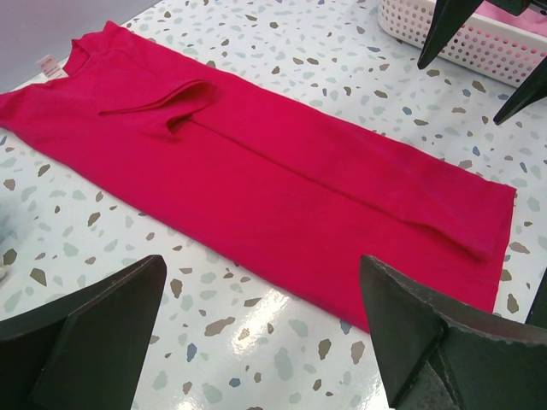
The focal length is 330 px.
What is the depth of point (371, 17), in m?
0.57
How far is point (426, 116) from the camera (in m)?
0.46
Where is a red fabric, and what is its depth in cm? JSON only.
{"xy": [291, 190], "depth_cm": 39.1}
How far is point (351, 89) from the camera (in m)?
0.48
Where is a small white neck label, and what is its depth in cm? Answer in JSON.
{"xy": [48, 64], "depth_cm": 46.6}
